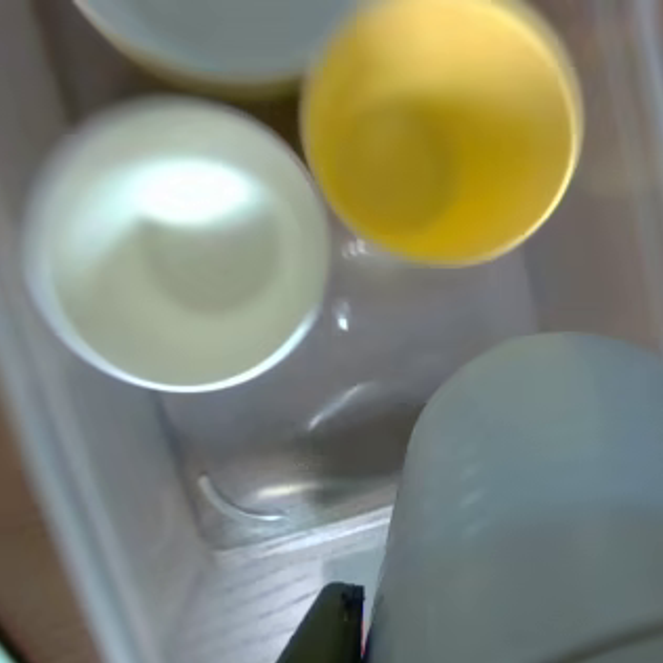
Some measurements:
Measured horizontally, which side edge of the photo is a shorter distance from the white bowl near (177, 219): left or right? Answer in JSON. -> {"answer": "left"}
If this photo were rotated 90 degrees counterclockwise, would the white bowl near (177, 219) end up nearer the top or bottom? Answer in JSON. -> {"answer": "bottom"}
